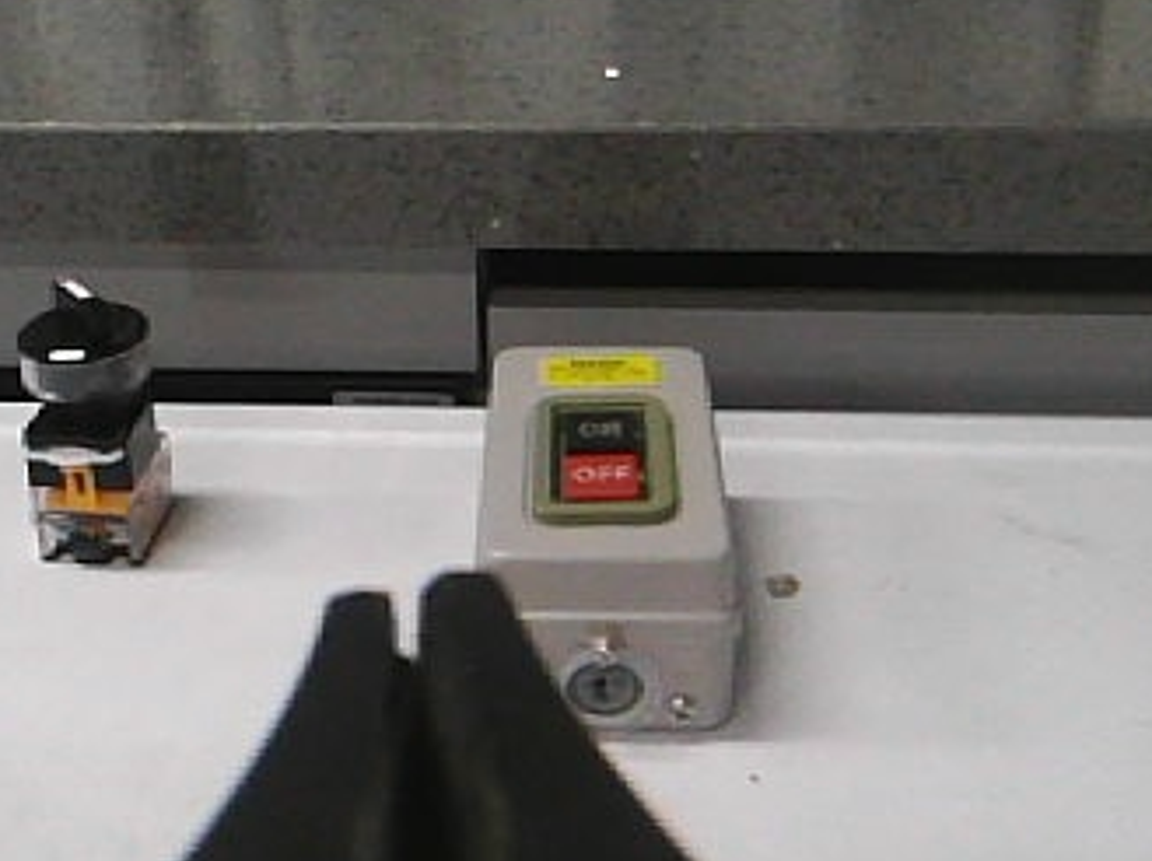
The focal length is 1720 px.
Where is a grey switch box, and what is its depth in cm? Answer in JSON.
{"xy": [607, 544], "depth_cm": 38.1}
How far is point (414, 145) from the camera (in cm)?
49.7
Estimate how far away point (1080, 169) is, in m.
0.476
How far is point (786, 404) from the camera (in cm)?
53.2
